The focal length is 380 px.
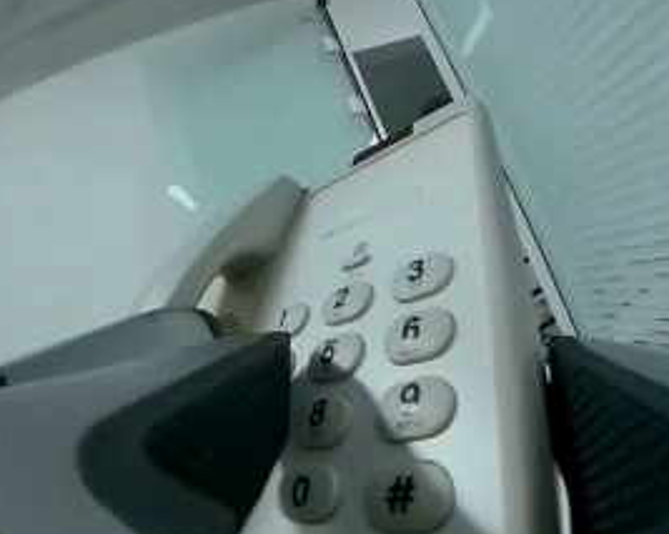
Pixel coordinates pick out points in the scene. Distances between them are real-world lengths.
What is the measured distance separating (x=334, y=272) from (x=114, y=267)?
5.817ft

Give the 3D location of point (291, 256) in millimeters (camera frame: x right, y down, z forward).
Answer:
(-17, -4, 156)

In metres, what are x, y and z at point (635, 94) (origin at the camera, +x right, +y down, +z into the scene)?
(0.339, -0.180, 0.310)

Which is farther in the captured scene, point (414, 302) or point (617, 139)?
point (617, 139)

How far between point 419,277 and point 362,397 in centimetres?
3.7

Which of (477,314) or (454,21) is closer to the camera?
(477,314)

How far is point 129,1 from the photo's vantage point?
184.7cm

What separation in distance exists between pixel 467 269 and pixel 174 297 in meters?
0.108

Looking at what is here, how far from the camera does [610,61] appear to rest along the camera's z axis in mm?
320

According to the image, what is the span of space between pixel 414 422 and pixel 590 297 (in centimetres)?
66.1

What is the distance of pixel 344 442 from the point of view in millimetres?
102

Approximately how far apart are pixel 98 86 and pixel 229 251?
2052 mm

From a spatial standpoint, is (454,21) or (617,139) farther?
(454,21)

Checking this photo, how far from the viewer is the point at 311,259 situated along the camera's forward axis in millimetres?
147

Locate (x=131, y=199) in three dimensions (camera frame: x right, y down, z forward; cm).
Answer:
(-90.3, -25.6, 162.6)

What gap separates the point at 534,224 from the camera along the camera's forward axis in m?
0.654

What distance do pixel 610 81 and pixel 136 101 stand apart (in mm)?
1905

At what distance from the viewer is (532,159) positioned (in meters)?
0.577

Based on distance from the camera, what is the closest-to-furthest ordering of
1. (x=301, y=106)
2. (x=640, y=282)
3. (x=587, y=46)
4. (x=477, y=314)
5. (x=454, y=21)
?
(x=477, y=314), (x=587, y=46), (x=640, y=282), (x=454, y=21), (x=301, y=106)

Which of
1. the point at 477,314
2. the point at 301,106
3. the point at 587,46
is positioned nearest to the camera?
the point at 477,314

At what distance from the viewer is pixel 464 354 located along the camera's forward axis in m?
0.092

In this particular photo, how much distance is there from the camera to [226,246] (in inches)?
6.18

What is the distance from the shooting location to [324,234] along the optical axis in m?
0.150
